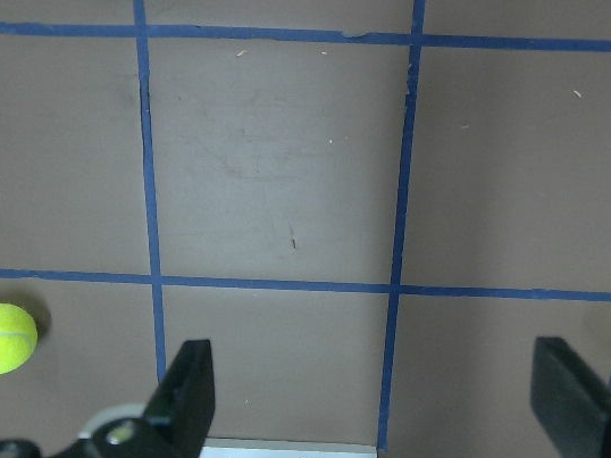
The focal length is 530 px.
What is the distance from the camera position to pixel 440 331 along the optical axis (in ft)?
1.753

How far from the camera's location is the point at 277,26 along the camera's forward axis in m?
0.450

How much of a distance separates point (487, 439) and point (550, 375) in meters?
0.503

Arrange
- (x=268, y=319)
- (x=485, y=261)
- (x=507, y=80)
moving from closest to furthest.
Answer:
(x=507, y=80), (x=485, y=261), (x=268, y=319)

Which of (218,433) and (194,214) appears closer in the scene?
(194,214)

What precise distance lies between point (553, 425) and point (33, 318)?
54.6cm

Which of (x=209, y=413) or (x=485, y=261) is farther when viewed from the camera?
(x=485, y=261)

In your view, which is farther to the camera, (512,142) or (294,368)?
(294,368)

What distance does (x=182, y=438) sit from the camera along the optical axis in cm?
11.8

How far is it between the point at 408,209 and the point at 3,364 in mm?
400

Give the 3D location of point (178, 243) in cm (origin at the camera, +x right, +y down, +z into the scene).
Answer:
(-12.2, 1.4, 52.0)

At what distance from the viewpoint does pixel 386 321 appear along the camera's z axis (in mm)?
534

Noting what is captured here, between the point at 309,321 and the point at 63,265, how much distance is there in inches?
9.78

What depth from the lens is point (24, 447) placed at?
3.93 inches

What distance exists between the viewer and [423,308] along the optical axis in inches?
20.77

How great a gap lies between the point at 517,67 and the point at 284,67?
0.202 metres

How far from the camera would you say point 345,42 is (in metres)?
0.451

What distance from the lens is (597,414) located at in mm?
105

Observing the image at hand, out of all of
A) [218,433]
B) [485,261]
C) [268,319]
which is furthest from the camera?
[218,433]

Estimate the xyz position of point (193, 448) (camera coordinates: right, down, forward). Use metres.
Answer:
(-0.026, 0.050, 0.125)

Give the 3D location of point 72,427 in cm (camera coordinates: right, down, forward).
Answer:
(-25.4, 21.7, 59.8)

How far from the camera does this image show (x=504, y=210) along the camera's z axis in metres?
0.490
